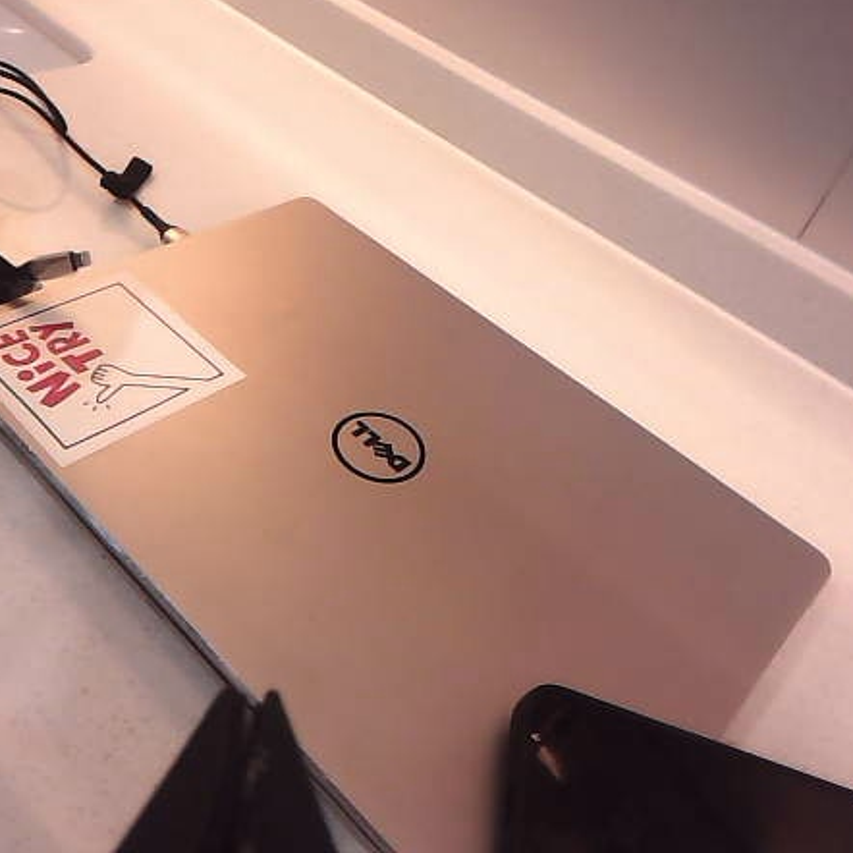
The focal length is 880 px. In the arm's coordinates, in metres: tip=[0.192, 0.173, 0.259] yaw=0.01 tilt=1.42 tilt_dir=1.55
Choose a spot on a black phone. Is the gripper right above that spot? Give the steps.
Black phone: at (601, 776)
Where the gripper would land: below the image
Gap right in the image ≈ 0.125 m
Gap up in the image ≈ 0.083 m
Image right, in the arm's axes = (cos(yaw), sin(yaw)) = (cos(0.01), sin(0.01)) = (1.000, 0.010)
Image up, in the arm's axes = (-sin(yaw), cos(yaw)) = (-0.010, 1.000)
Move = gap right · image right + gap up · image up = 0.125 · (1.000, 0.010) + 0.083 · (-0.010, 1.000) = (0.124, 0.084) m
Goal = tip + move = (0.192, 0.173) + (0.124, 0.084) = (0.316, 0.257) m
Distance to move = √(0.124² + 0.084²) = 0.150 m
Lined up (within 0.02 m)? 0.150 ≥ 0.02, so no
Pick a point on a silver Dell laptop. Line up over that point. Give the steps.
Silver Dell laptop: at (404, 529)
Where the gripper would land: below the image
Gap right in the image ≈ 0.068 m
Gap up in the image ≈ 0.173 m
Image right, in the arm's axes = (cos(yaw), sin(yaw)) = (cos(0.01), sin(0.01)) = (1.000, 0.010)
Image up, in the arm's axes = (-sin(yaw), cos(yaw)) = (-0.010, 1.000)
Move = gap right · image right + gap up · image up = 0.068 · (1.000, 0.010) + 0.173 · (-0.010, 1.000) = (0.066, 0.174) m
Goal = tip + move = (0.192, 0.173) + (0.066, 0.174) = (0.258, 0.347) m
Distance to move = √(0.066² + 0.174²) = 0.186 m
Lined up to begin with (within 0.02 m)? 0.186 ≥ 0.02, so no
